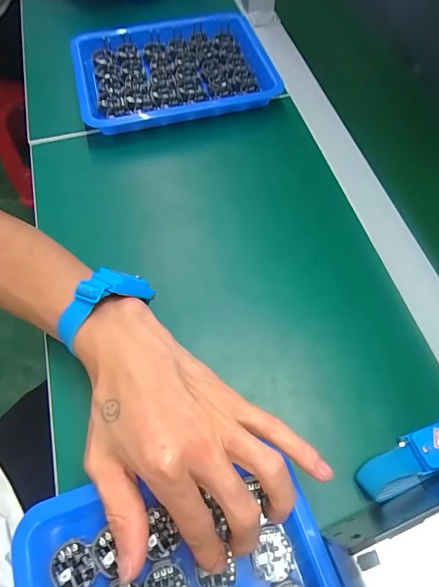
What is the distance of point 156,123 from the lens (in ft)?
1.37

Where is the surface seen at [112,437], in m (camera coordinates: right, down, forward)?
(-0.059, 0.080, 0.214)

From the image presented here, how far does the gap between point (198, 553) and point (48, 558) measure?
0.09m

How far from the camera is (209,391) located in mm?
230

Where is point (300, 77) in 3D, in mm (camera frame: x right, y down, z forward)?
(139, -368, 664)

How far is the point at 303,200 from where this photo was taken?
15.32 inches

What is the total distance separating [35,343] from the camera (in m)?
1.17

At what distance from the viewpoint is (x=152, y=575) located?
22.7 cm

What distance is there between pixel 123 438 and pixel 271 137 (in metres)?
0.35

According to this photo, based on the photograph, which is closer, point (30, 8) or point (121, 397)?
point (121, 397)

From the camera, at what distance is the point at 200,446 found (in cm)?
20.0

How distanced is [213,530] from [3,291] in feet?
0.71

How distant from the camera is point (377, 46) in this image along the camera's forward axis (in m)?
1.20

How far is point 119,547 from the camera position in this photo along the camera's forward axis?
0.20m

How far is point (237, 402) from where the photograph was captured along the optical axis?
0.759 ft

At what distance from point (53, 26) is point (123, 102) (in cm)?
34.2

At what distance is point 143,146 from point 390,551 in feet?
1.34

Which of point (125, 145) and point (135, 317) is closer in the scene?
point (135, 317)

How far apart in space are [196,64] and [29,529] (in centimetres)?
48.6

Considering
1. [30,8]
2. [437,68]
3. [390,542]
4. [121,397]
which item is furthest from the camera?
[437,68]

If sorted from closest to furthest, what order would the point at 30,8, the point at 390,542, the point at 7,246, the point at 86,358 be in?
the point at 390,542, the point at 86,358, the point at 7,246, the point at 30,8

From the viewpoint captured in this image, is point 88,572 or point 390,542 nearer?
point 390,542

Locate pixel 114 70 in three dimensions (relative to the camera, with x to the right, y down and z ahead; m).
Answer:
(-0.123, -0.261, 0.453)
